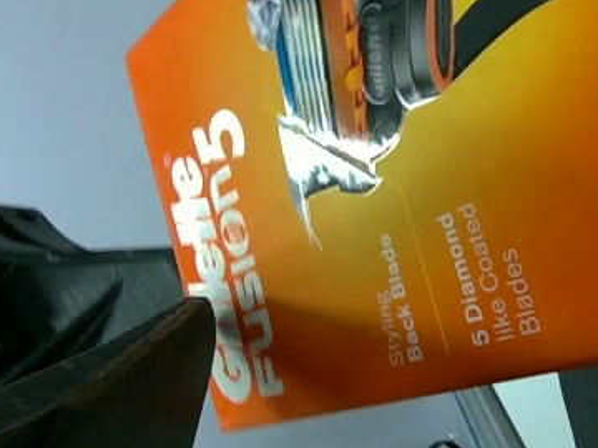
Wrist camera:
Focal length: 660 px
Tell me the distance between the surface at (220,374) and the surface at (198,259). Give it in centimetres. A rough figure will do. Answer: Just about 3 centimetres.
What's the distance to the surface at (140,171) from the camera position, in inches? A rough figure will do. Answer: Estimated at 23 inches.
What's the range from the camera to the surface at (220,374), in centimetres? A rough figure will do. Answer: I'd estimate 15 centimetres.
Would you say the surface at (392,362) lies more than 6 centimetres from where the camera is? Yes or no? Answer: yes
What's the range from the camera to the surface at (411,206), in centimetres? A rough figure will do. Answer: 11 centimetres or so.
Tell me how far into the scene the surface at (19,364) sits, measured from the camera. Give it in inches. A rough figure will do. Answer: 8 inches or so.
